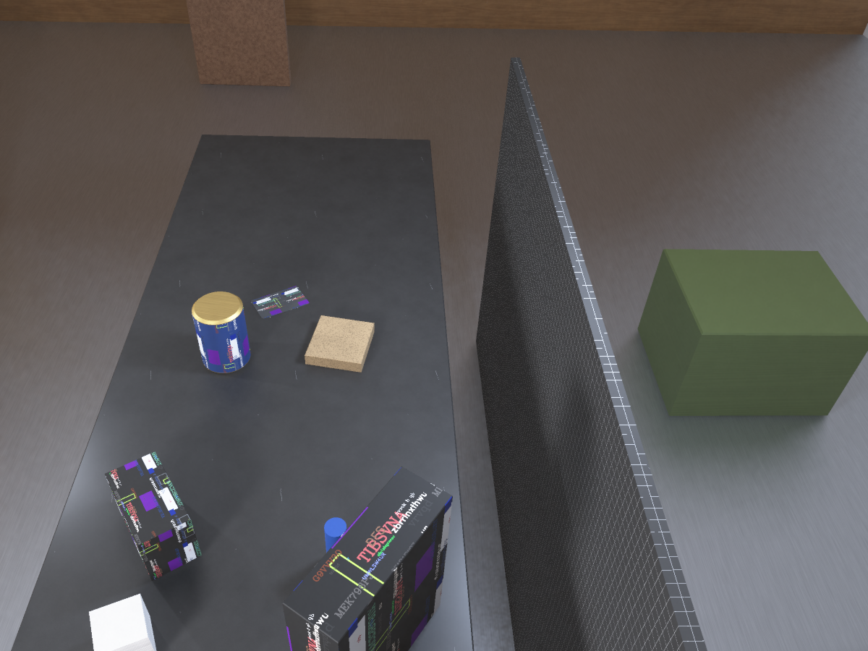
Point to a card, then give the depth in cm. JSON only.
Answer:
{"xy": [279, 302], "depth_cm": 128.5}

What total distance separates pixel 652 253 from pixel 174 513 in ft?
6.694

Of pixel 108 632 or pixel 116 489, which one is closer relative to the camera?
pixel 108 632

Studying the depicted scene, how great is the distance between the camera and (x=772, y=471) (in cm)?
189.9

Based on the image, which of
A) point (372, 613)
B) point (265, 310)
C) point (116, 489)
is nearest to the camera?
point (372, 613)

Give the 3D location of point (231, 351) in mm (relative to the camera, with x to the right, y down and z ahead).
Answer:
(-306, 39, 1128)

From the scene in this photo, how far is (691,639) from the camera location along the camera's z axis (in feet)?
2.235

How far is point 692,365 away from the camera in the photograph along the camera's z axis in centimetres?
188.4

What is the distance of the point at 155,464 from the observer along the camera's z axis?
93.0 cm

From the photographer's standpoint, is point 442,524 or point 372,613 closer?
point 372,613

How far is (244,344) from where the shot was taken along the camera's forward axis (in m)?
1.144

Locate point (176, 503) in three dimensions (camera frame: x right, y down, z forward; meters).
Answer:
(-0.307, 0.212, 0.890)

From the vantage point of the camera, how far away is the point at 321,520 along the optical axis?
97.6 centimetres

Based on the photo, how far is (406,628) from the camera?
809 millimetres

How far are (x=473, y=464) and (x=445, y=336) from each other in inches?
27.87

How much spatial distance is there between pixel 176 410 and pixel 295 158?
0.736m

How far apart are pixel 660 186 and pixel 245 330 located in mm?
2170

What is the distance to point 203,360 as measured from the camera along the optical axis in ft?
3.789
